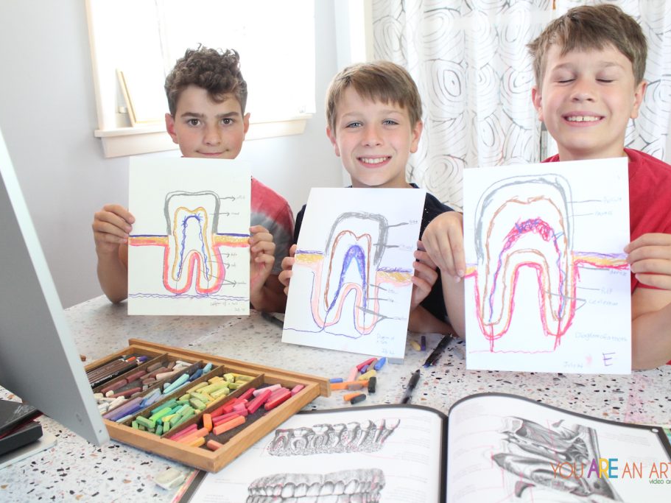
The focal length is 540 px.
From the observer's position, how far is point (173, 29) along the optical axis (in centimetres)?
180

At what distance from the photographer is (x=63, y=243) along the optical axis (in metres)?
1.51

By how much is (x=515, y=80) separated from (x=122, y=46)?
1.50 meters

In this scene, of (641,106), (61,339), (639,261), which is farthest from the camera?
(641,106)

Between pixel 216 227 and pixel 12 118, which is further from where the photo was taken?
pixel 12 118

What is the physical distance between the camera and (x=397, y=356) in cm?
85

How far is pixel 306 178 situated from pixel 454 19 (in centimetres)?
94

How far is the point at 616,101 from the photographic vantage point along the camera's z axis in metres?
0.94

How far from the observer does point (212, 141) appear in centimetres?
130

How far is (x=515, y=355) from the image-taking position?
0.77 meters

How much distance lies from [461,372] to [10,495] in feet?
1.91

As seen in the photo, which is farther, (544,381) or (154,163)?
(154,163)

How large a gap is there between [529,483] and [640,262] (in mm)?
354

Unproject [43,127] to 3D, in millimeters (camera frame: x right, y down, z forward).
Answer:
(-766, -326, 1419)

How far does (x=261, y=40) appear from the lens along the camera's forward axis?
2238mm

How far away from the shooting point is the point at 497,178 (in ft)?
2.63

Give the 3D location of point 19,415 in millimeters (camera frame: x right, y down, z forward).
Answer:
(-396, 206, 680)

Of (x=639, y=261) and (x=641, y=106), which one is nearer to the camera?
(x=639, y=261)

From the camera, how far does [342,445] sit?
2.02ft

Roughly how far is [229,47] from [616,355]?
183cm

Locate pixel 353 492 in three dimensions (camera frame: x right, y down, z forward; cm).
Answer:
(2, 24, 54)

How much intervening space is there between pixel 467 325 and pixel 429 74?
1.80 m

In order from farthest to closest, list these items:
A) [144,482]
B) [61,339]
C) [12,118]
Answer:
[12,118]
[144,482]
[61,339]
